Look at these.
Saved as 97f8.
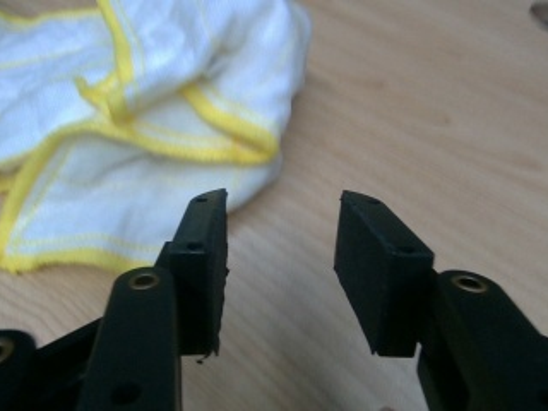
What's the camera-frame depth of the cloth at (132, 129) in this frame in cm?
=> 14.6 centimetres
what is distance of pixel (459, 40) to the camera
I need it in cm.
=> 26.2 centimetres
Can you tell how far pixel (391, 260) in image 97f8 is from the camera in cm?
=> 7.4 centimetres
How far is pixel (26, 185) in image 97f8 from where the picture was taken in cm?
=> 14.4 centimetres
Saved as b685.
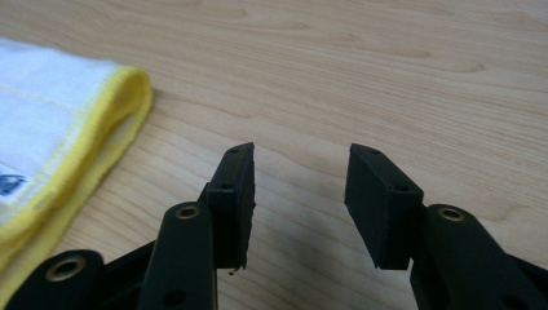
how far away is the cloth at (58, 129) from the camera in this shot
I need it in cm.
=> 12.2 centimetres
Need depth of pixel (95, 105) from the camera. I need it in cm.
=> 12.6 centimetres
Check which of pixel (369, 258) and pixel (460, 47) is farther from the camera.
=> pixel (460, 47)
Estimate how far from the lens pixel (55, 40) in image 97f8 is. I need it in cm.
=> 20.8 centimetres
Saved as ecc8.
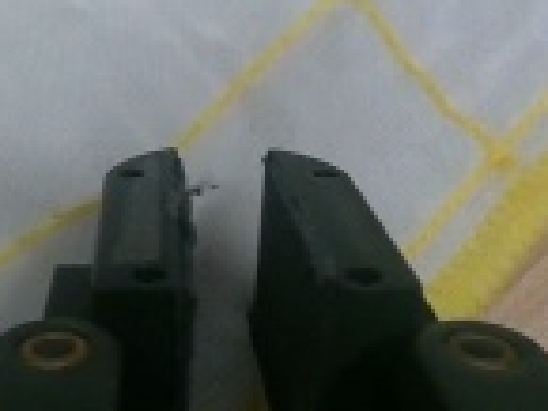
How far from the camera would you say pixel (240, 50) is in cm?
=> 12.1 centimetres
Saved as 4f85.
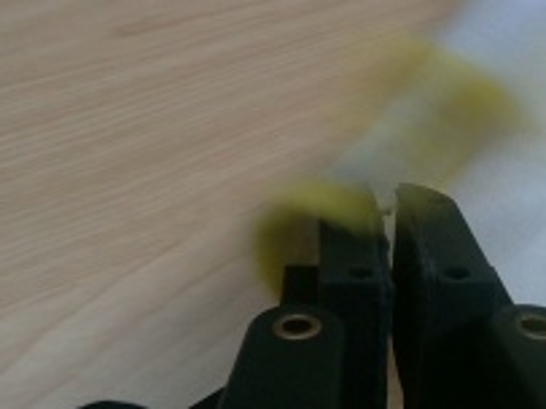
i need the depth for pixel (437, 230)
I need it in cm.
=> 8.9 centimetres
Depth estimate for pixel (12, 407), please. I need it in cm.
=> 14.1 centimetres
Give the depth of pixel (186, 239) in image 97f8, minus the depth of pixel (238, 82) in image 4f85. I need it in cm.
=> -12.6 centimetres
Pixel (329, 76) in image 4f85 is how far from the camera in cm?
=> 20.4 centimetres
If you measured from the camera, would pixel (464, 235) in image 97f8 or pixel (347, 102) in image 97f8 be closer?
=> pixel (464, 235) in image 97f8
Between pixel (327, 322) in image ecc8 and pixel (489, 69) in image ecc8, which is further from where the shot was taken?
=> pixel (489, 69) in image ecc8
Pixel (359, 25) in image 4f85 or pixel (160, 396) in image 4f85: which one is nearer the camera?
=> pixel (160, 396) in image 4f85
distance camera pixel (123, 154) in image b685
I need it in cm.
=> 14.3 centimetres
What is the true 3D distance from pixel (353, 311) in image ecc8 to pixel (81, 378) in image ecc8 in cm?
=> 2.5 centimetres
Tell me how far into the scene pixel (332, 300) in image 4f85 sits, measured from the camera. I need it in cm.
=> 8.0 centimetres
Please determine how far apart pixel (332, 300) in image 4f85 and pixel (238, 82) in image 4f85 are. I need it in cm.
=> 13.6 centimetres
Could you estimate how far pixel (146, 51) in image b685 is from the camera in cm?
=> 19.1 centimetres
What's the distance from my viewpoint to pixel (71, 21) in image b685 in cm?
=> 21.2 centimetres
